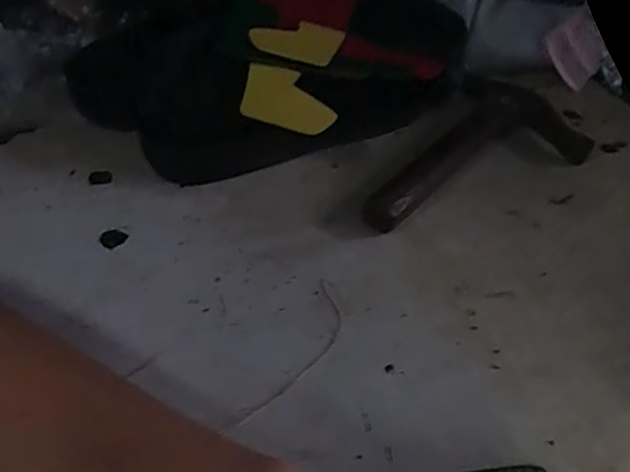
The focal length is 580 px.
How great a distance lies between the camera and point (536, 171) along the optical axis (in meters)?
0.402

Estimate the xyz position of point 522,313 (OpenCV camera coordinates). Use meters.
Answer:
(0.111, 0.042, 0.310)

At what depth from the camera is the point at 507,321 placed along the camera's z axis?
306mm

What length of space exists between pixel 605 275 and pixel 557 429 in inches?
4.45

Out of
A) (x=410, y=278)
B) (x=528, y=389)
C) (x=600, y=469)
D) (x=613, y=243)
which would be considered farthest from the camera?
(x=613, y=243)

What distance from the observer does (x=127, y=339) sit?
0.281 metres

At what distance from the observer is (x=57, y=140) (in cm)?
37.7

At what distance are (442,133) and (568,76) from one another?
16.7 centimetres

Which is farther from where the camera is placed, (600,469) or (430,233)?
(430,233)

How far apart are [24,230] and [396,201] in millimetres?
214

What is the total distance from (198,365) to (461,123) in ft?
0.783

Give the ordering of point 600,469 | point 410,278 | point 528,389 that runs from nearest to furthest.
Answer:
point 600,469 → point 528,389 → point 410,278

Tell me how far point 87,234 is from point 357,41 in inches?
9.05

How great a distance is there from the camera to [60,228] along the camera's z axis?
0.328m

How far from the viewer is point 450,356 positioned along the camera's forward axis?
0.288 m

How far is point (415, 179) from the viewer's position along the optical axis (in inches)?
13.95

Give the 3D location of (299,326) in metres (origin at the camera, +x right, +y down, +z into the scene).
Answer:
(-0.008, 0.046, 0.293)

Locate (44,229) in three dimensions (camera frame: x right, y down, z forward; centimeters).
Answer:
(-15.3, -0.3, 32.7)

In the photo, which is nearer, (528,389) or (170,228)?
(528,389)

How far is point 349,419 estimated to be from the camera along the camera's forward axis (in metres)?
0.259

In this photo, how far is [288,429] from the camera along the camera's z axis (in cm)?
25.2

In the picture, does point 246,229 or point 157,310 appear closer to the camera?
point 157,310
